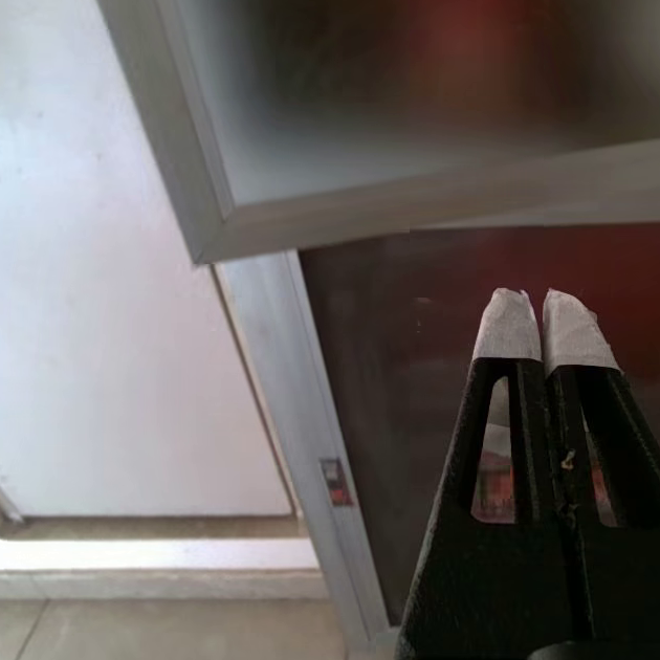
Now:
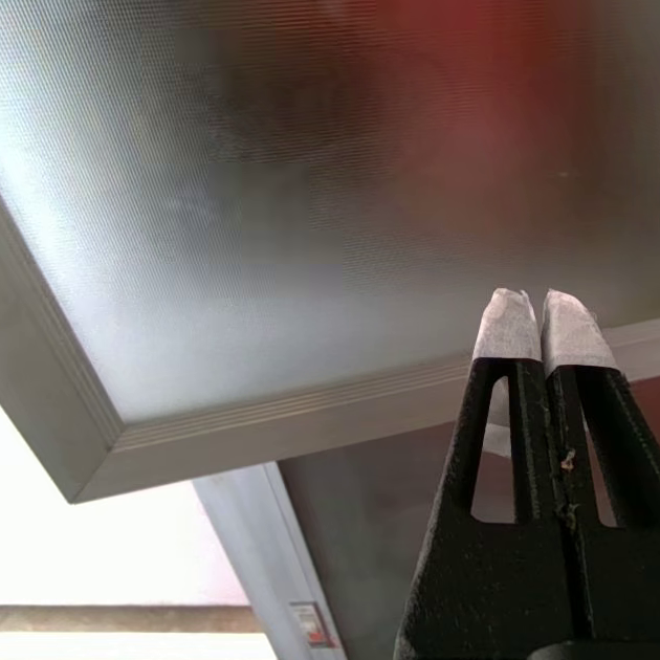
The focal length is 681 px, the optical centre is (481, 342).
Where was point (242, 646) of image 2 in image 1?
[265, 553]
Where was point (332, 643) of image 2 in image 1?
[352, 503]
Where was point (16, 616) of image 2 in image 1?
[62, 526]
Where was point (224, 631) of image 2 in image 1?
[249, 536]
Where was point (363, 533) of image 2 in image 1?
[379, 390]
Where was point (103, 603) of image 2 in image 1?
[140, 513]
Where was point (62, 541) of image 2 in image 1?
[108, 449]
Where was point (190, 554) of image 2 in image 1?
[220, 462]
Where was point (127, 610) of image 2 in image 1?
[161, 519]
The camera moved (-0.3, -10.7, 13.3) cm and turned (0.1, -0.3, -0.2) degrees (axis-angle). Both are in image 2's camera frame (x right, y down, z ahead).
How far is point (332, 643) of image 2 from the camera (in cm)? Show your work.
Same point in image 1: (352, 503)
Lens distortion: small
Without the rotation = (352, 503) rotated by (-0.1, 0.3, 0.2) degrees = (355, 504)
Parallax in y = 504 - 643 = -139 px
Pixels from centre = 504 - 342 = 162 px
Depth = (focal length × move down - pixels from centre × move ahead) / parallax = (681 × (-10.7) - 162 × 13.3) / (-139) = (-7286.7 - 2154.6) / (-139) = -9441.3 / (-139) = 67.9 cm
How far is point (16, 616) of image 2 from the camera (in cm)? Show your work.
Same point in image 1: (62, 526)
Lens distortion: too large to triangulate
Depth by eye ≈ 104.6 cm
